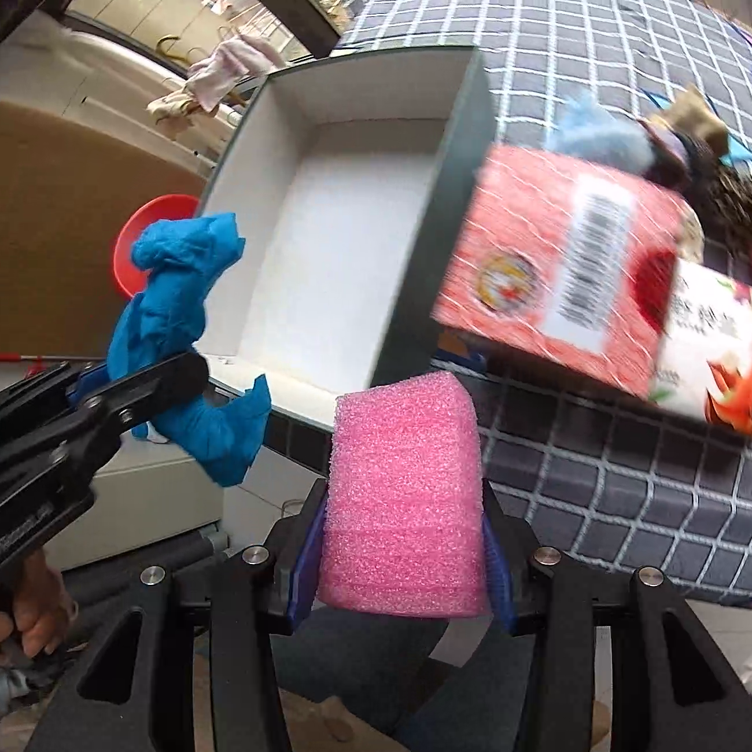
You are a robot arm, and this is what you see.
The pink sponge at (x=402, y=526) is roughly 0.043 meters across.
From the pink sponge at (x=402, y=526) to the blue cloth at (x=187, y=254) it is 0.151 meters.
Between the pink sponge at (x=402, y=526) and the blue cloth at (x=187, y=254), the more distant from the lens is the blue cloth.
